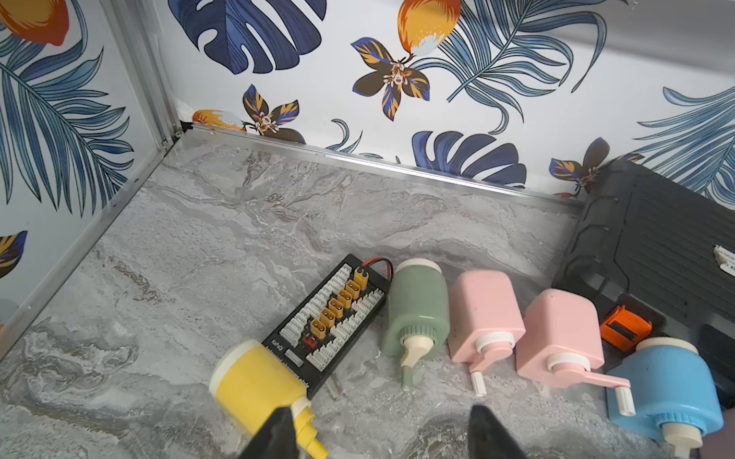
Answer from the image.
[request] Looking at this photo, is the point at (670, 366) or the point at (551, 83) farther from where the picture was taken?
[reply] point at (551, 83)
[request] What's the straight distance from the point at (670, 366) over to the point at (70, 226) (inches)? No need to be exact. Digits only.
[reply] 26
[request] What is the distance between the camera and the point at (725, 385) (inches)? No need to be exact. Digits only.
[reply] 13
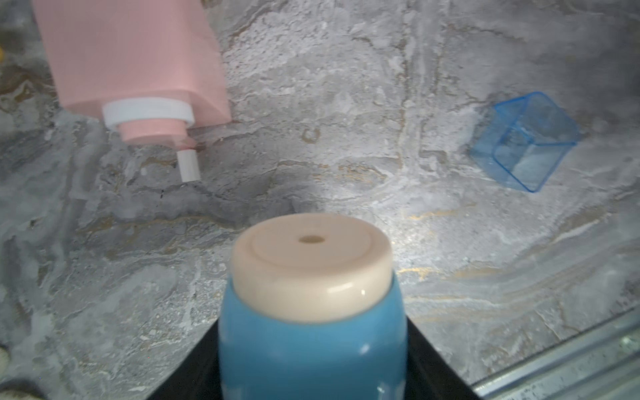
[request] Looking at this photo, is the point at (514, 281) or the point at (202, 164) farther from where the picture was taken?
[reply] point at (514, 281)
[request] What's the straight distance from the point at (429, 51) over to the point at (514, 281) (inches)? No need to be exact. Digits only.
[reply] 8
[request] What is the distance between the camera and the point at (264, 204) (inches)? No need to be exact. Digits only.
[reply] 7
